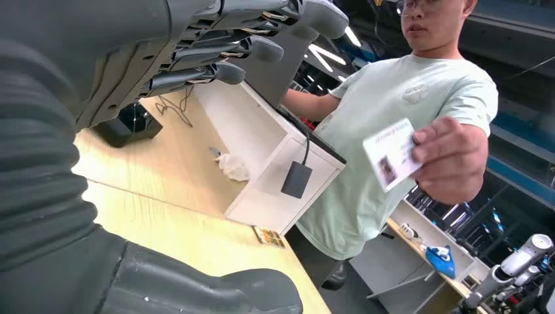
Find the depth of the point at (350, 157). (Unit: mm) Along the camera's viewing axis, the point at (350, 157) is 833 mm out.
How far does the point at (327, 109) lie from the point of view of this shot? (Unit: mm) The point at (327, 109) is at a depth of 1018 mm.
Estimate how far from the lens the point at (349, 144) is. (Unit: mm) From where the picture was taken, the point at (349, 144) is about 845 mm away.
